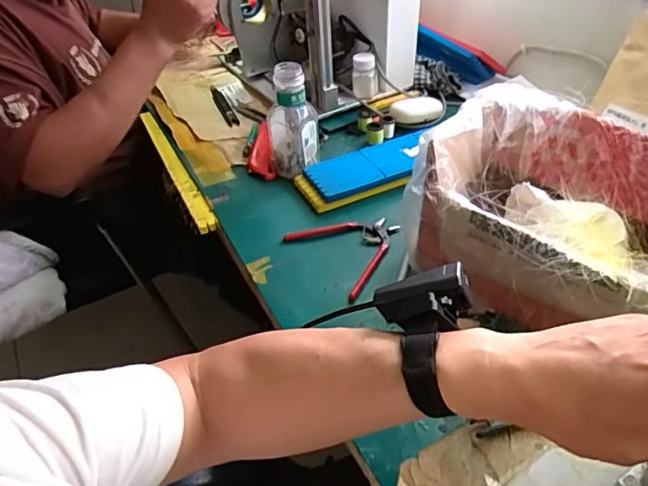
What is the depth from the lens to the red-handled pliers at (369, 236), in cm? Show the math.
Opposite edges: (283, 235), (354, 301)
True span parallel to the image plane ≈ 12.3 cm
Span in the image = √((354 − 283)² + (301 − 235)²) = 97 px
Focal length ≈ 510 px
Distance = focal length × true span / span in the image = 510 × 12.3 / 97 = 64.7 cm
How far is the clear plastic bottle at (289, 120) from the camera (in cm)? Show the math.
Opposite edges: (287, 61), (292, 178)
True span parallel to the image plane ≈ 16.4 cm
Span in the image = √((292 − 287)² + (178 − 61)²) = 117 px
Distance = focal length × true span / span in the image = 510 × 16.4 / 117 = 71.5 cm
